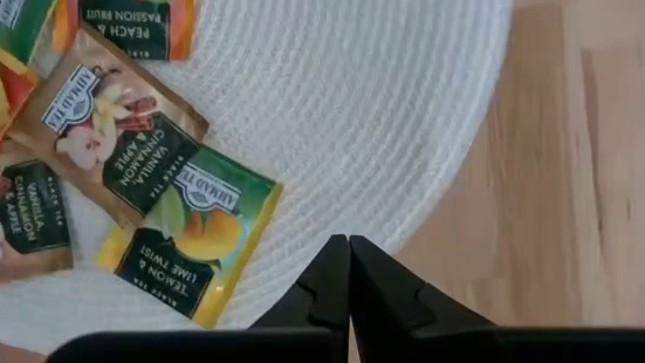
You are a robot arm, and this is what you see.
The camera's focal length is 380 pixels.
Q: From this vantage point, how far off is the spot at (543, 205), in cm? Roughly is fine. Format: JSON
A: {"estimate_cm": 17}
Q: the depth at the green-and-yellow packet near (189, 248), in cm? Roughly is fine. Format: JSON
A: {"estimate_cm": 17}
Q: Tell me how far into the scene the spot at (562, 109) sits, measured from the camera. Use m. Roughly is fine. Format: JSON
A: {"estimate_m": 0.17}
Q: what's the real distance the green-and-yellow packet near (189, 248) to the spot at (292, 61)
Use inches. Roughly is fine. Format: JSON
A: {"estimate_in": 4}
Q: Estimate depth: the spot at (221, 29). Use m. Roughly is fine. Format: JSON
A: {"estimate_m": 0.17}
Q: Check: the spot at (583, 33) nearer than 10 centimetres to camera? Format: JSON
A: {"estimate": false}
